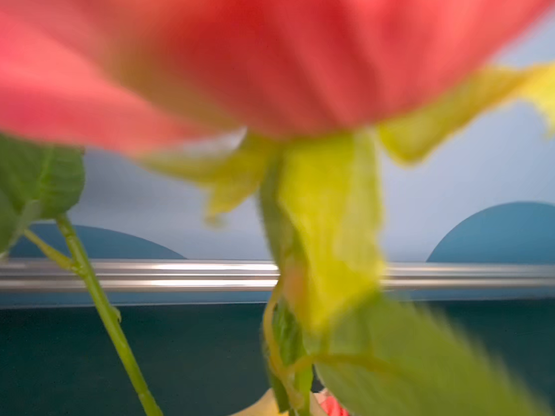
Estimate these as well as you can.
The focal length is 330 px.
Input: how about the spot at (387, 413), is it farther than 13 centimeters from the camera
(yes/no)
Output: no
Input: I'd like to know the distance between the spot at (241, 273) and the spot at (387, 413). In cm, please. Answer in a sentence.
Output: I'd say 40.2 centimeters.
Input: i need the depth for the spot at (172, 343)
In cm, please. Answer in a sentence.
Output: The depth is 44.4 centimeters.
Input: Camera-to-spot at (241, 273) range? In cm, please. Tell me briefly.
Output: Somewhere near 46.1 centimeters.
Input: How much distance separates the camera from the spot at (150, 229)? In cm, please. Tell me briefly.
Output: About 47.2 centimeters.
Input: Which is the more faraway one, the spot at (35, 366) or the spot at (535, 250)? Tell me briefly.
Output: Probably the spot at (535, 250).
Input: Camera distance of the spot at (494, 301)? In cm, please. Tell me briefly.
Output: 54.6 centimeters from the camera.
